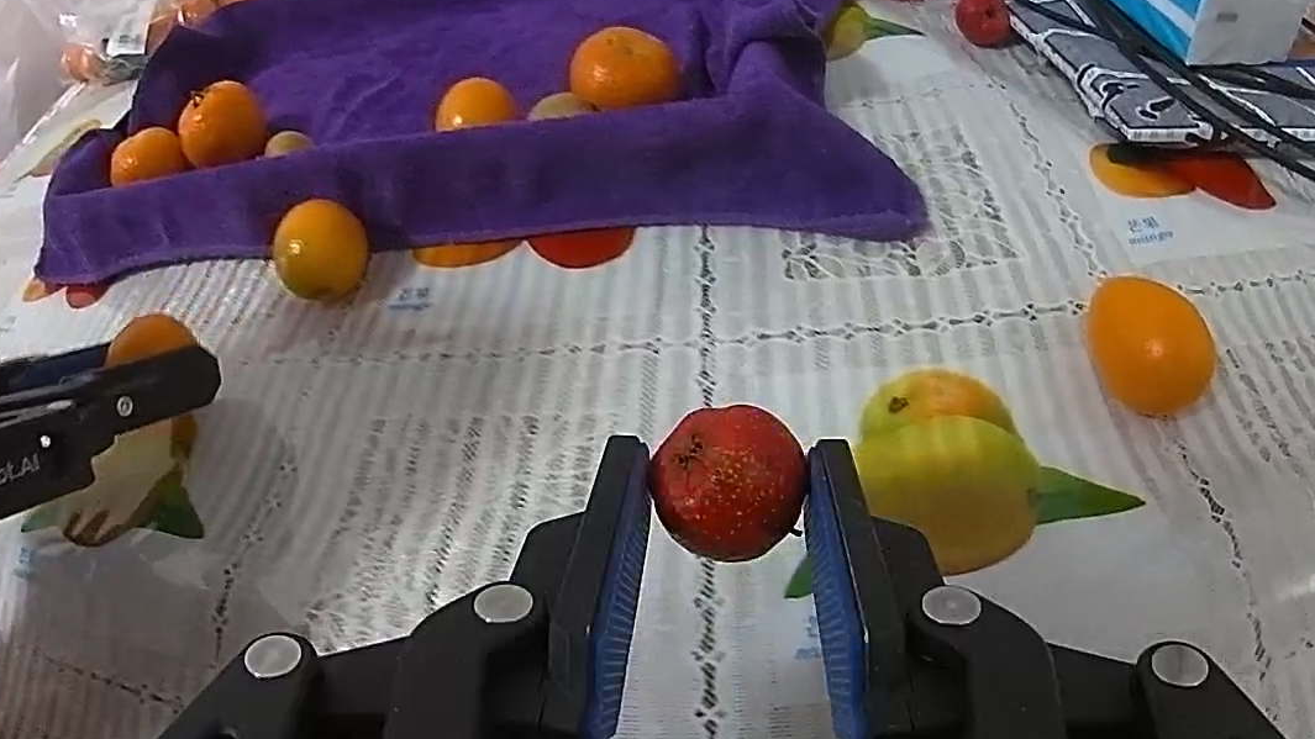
How wide do my fingers need to spread to hold the small red fruit located at [729, 473]?
[A] 0.9 in
[B] 1.5 in
[A]
Please report the distance between the lens and the small red fruit located at [729, 473].
[A] 4.2 in
[B] 2.9 in
[A]
Find the distance between the purple plush towel and the camera.
[A] 9.9 in
[B] 6.8 in
[C] 14.5 in
[C]
